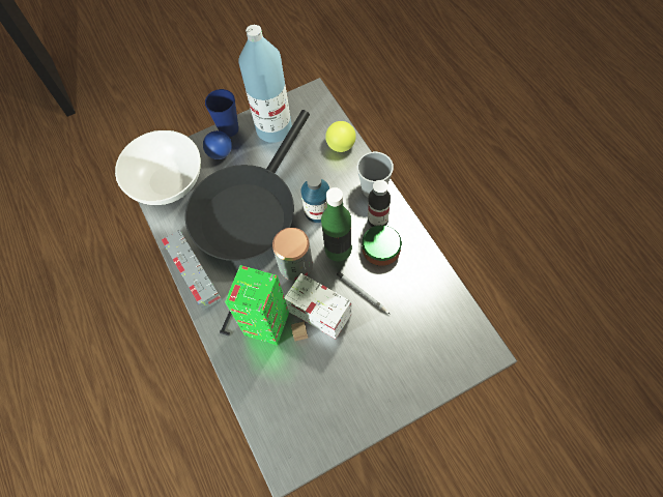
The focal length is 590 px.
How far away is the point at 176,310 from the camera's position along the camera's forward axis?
2049 millimetres

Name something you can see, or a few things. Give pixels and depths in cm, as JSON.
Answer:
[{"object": "bottle", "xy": [378, 204], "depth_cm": 121.3}, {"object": "can", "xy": [381, 244], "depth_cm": 125.0}, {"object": "cup", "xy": [374, 170], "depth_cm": 133.2}, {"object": "ball", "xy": [217, 145], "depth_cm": 134.8}]

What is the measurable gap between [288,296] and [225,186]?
0.35 metres

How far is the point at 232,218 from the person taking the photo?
4.353 feet

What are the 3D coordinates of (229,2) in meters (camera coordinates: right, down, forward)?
(-0.465, -1.120, 2.682)

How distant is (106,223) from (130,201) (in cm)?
12.0

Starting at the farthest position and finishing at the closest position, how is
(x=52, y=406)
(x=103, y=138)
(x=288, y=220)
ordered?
(x=103, y=138)
(x=52, y=406)
(x=288, y=220)

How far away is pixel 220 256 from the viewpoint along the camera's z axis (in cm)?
125.7

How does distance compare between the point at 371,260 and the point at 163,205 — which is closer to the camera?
the point at 371,260

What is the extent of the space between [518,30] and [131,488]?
2316mm

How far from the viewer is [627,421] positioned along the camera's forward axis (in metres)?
1.83

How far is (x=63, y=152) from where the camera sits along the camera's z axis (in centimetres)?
235.8

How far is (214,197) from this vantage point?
1353mm

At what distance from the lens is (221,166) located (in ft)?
4.57

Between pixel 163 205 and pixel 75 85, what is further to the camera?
pixel 75 85

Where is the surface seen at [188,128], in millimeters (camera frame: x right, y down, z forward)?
(-581, -484, 2384)

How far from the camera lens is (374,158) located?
1.30 metres

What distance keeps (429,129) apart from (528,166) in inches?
15.99
